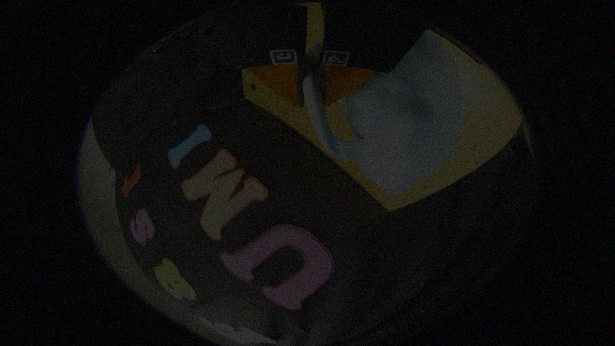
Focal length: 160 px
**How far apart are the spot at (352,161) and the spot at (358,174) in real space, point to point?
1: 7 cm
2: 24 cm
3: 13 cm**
1: 7 cm

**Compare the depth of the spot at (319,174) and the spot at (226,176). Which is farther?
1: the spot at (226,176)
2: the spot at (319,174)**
2: the spot at (319,174)

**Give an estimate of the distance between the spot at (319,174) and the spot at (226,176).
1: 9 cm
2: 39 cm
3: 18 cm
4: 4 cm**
2: 39 cm

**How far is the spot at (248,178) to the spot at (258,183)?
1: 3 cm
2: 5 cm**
2: 5 cm

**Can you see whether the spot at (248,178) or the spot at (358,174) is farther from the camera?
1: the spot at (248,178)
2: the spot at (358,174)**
2: the spot at (358,174)

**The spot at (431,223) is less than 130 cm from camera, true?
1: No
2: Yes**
2: Yes

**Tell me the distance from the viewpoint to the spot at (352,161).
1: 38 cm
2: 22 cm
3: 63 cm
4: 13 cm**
3: 63 cm

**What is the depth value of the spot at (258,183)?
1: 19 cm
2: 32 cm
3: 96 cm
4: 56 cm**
4: 56 cm

